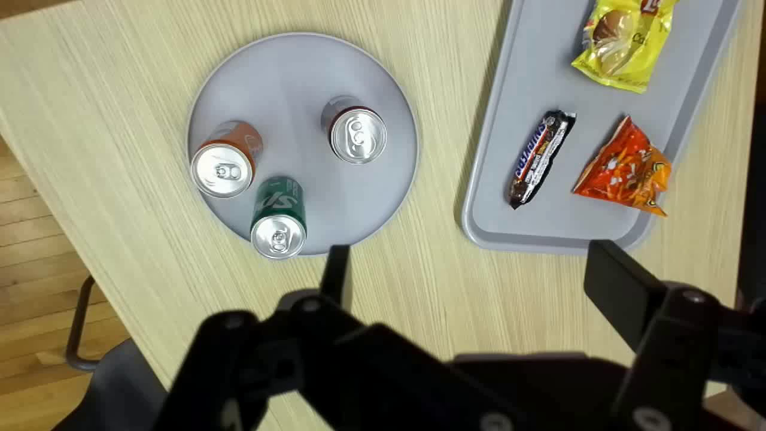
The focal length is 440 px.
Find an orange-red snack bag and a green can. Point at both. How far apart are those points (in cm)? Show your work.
Orange-red snack bag: pixel (627, 170), depth ≈ 56.6 cm
Green can: pixel (279, 204), depth ≈ 44.8 cm
Gap across the image ≈ 42.3 cm
Depth gap = 56.6 − 44.8 = 11.8 cm
Total distance = √(gap across the image² + depth gap²) = √(42.3² + 11.8²) = 43.9 cm
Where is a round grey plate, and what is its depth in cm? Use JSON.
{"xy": [299, 78], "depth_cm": 48.6}
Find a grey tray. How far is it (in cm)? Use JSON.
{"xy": [539, 226], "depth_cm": 62.4}
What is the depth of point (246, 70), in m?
0.470
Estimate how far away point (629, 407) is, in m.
0.072
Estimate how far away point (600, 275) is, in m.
0.150
